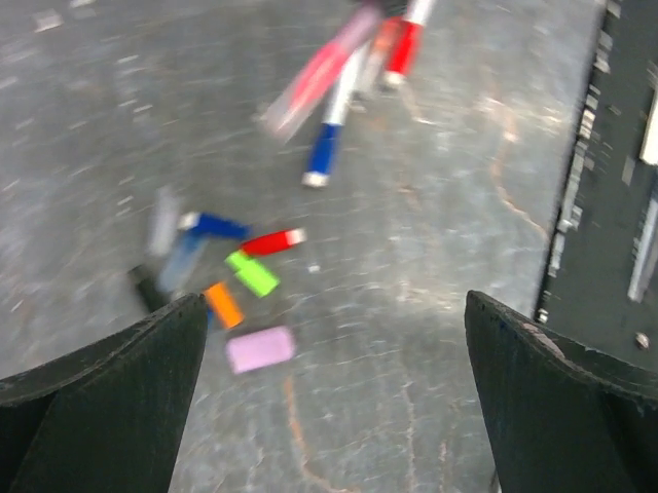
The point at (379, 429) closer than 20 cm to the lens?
no
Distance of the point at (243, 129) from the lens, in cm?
Depth: 29.2 cm.
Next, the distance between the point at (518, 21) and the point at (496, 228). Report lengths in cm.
Roughly 13.9 cm in a straight line.
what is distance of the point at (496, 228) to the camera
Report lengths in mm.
It's about 307 mm away.
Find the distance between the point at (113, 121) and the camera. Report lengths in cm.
I'd say 28.8 cm.
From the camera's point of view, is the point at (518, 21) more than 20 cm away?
yes
